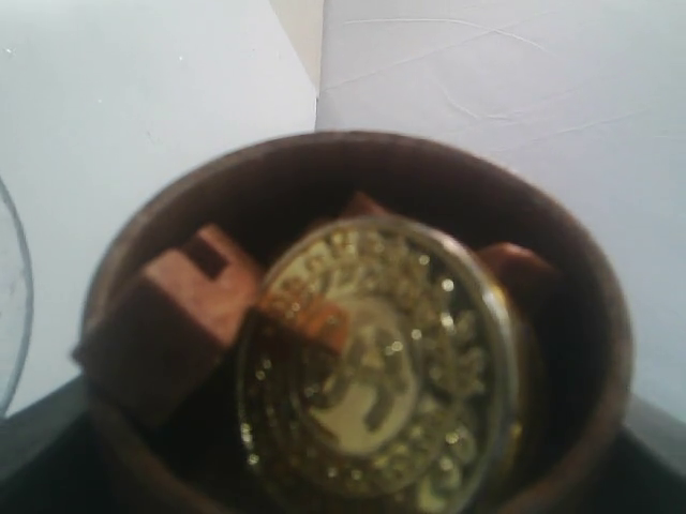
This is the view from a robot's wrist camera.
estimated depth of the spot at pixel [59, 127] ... 33 centimetres
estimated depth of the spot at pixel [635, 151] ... 60 centimetres
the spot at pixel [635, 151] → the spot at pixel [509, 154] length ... 14 centimetres
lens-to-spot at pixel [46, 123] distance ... 32 centimetres
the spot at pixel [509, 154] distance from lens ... 68 centimetres
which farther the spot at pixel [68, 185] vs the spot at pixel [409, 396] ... The spot at pixel [68, 185]
